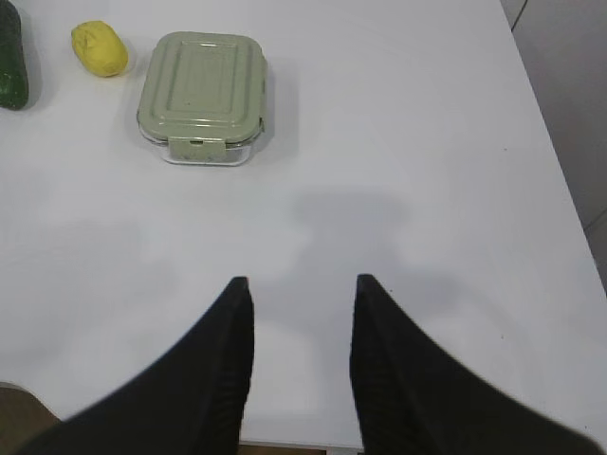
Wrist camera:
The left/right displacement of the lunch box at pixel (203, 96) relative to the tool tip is 7.9 cm left.
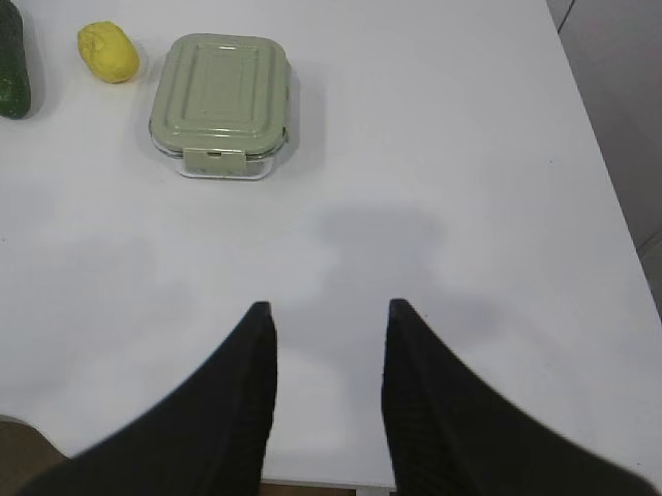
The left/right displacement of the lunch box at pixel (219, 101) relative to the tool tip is 8.0 cm left.
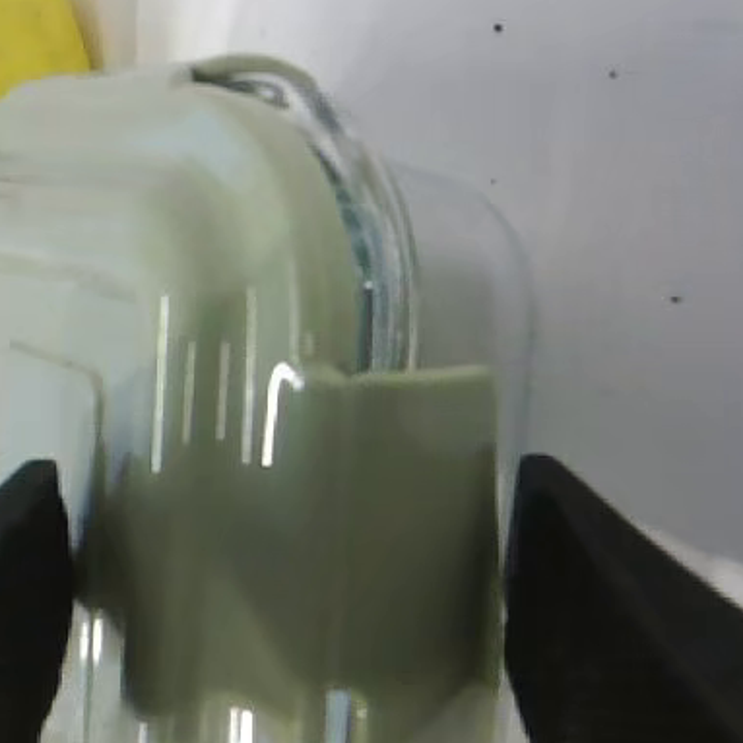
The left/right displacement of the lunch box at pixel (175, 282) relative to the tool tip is 1.2 cm left.
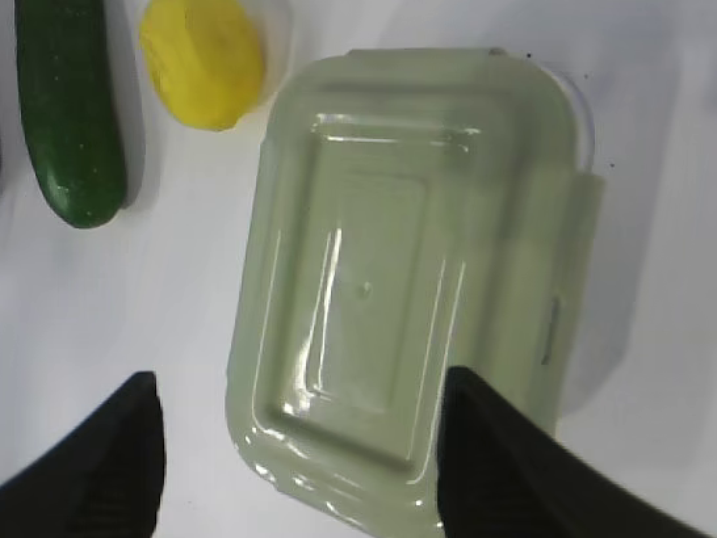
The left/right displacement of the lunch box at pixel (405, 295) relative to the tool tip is 3.4 cm right.
